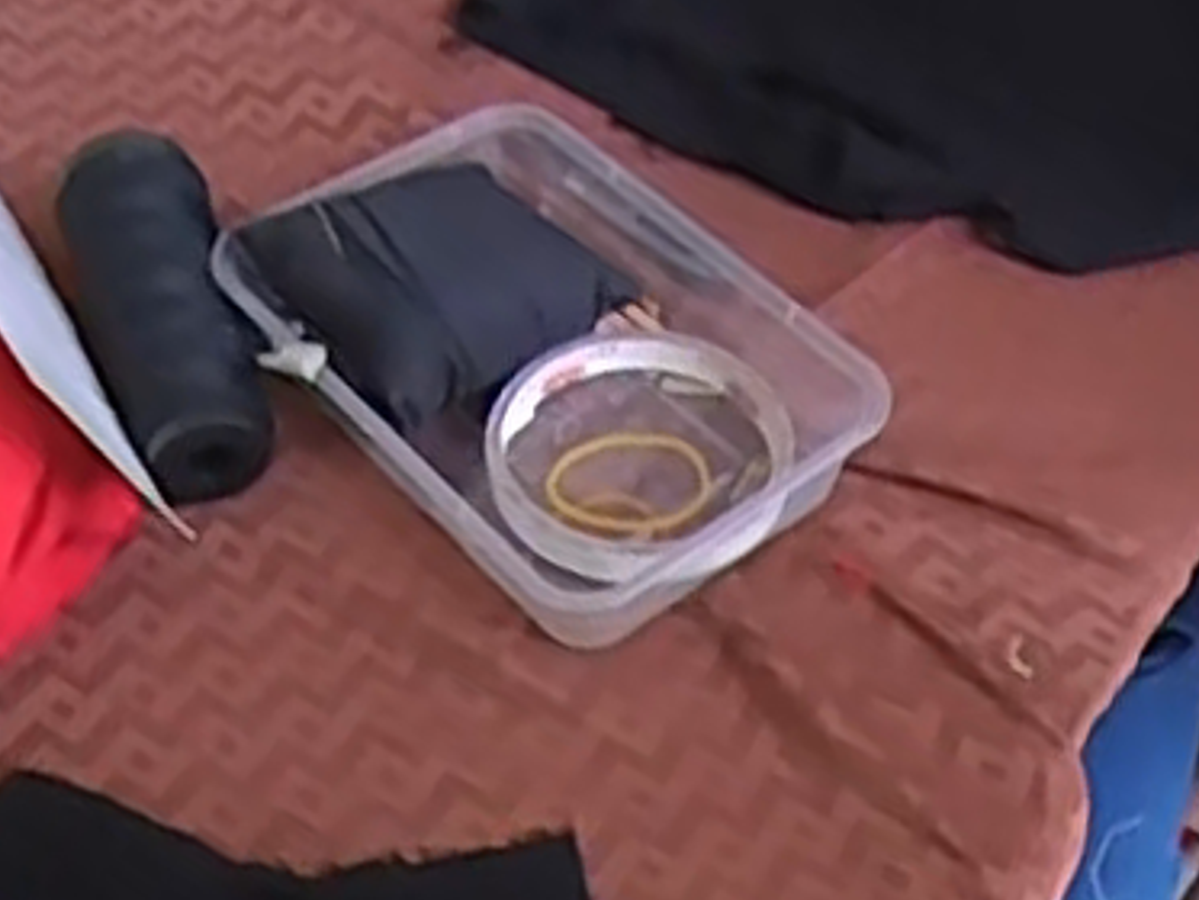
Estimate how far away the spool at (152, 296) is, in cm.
54.7
